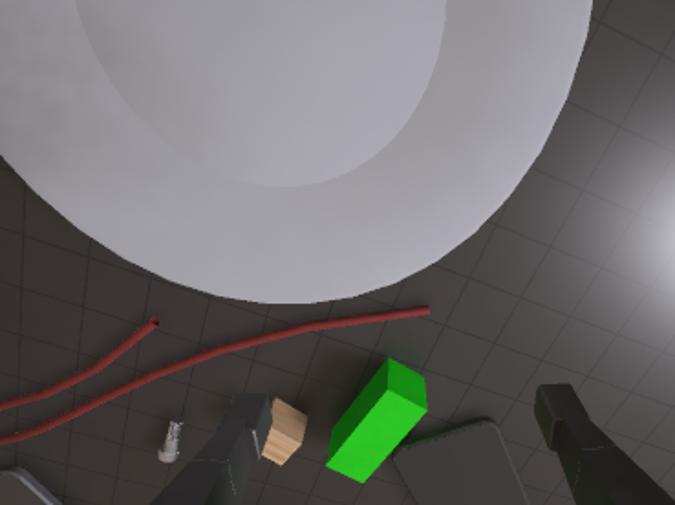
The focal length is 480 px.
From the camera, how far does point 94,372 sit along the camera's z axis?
0.998 feet

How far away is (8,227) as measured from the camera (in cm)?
28.2

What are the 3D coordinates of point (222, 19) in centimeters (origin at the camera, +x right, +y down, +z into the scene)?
(-4.6, -9.6, 23.1)

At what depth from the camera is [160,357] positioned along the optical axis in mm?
302

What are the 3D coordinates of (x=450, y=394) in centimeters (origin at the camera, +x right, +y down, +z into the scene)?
(7.3, 9.1, 28.9)

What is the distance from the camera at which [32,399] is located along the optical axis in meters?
0.32

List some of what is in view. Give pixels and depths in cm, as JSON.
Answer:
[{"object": "plate", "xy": [257, 59], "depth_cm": 23.4}, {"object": "bolt", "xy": [172, 441], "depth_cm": 31.2}, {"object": "block", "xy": [377, 421], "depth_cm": 26.2}]

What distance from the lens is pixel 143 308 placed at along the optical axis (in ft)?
0.95

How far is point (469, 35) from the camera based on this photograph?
0.22 metres

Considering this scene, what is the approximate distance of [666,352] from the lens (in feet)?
0.86

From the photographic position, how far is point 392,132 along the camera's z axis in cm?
23.7
